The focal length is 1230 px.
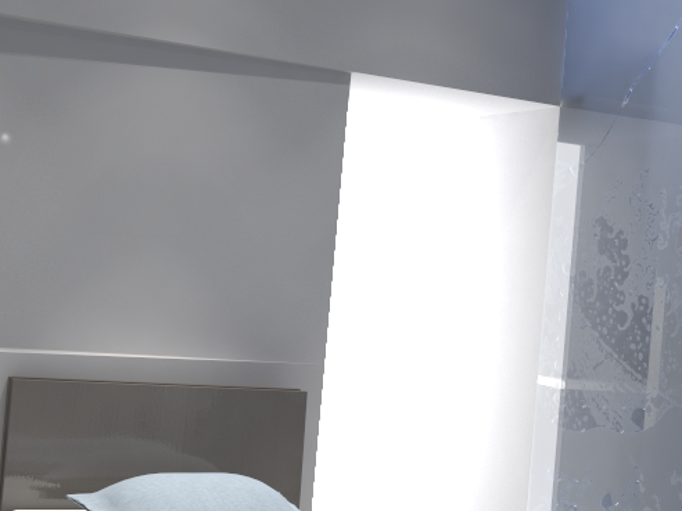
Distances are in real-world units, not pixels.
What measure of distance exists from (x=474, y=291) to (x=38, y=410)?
2.25m

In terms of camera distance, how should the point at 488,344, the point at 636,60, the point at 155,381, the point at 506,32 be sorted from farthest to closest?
1. the point at 488,344
2. the point at 506,32
3. the point at 636,60
4. the point at 155,381

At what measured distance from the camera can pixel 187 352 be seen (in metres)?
4.37

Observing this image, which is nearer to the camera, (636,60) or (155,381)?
(155,381)

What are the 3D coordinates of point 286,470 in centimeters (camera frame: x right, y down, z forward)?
(-19, 74, 430)

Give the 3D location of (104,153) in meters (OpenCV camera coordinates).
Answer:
(-0.82, -0.35, 4.22)

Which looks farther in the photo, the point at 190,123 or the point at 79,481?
the point at 190,123

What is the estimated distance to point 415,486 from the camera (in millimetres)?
5851

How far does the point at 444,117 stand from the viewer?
5714 millimetres

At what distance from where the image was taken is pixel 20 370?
399 centimetres

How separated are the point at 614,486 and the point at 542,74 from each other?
1647 millimetres

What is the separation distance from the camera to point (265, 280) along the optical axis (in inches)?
177

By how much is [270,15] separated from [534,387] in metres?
1.86

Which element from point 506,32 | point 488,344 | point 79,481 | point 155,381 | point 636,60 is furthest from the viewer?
point 488,344

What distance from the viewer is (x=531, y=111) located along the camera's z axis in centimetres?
522

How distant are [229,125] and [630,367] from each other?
1690 millimetres

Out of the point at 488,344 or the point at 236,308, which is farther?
the point at 488,344

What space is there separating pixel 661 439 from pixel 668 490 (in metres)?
0.17

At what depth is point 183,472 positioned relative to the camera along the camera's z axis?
163 inches

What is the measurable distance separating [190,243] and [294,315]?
486mm

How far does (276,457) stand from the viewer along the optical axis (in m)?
4.29

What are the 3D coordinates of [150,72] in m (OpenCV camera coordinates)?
(-0.67, -0.64, 4.28)

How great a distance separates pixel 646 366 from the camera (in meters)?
4.41
